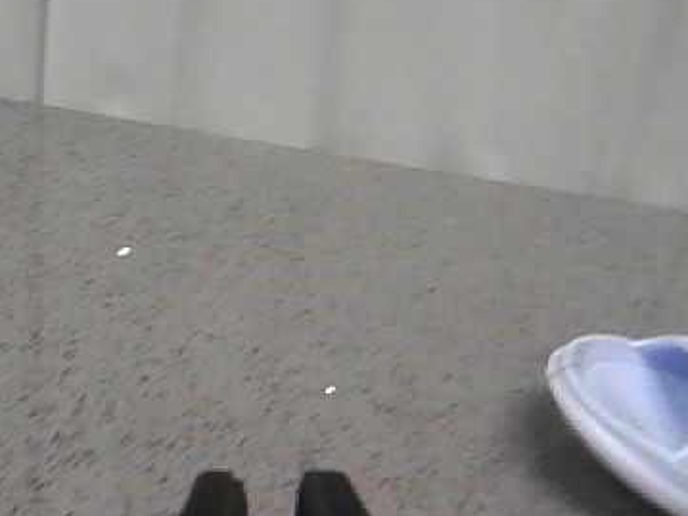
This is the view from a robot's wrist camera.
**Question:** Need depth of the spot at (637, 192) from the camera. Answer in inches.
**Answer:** 25 inches.

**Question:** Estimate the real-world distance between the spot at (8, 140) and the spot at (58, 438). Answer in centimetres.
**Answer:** Straight line: 28 centimetres.

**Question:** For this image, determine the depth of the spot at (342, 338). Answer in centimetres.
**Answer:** I'd say 41 centimetres.

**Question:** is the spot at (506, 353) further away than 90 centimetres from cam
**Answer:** Nope.

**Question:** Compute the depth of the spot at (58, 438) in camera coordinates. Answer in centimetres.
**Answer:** The spot at (58, 438) sits about 31 centimetres away.

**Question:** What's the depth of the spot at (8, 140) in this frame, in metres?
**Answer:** 0.53 metres, roughly.

